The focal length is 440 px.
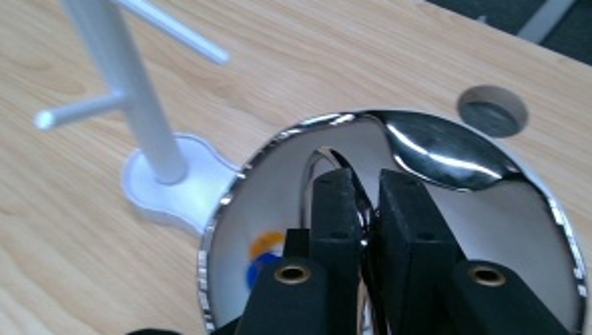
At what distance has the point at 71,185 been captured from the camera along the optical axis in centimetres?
28.8

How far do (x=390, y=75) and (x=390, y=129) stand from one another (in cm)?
19.1

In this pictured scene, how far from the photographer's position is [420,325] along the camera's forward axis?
0.077 m

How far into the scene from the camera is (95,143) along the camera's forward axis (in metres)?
0.307

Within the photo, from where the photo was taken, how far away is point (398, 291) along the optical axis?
7.9 cm

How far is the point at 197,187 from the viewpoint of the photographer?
26.3 cm

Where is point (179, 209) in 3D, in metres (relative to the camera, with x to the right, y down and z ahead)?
(-0.066, 0.025, 0.255)

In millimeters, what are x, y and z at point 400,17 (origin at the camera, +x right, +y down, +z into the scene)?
(87, -124, 363)

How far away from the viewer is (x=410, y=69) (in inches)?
12.91

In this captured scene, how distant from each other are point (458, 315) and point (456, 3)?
1.513 metres

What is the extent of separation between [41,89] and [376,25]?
262mm

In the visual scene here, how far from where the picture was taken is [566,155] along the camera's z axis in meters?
0.273

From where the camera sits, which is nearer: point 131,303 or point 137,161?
point 131,303

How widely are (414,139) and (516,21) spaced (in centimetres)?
141.0

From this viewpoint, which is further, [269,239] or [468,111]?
[468,111]

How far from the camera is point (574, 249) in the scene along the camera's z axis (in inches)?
5.10

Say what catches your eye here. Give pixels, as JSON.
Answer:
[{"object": "mirrored bowl", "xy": [506, 213]}]

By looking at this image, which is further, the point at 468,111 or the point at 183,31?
the point at 468,111
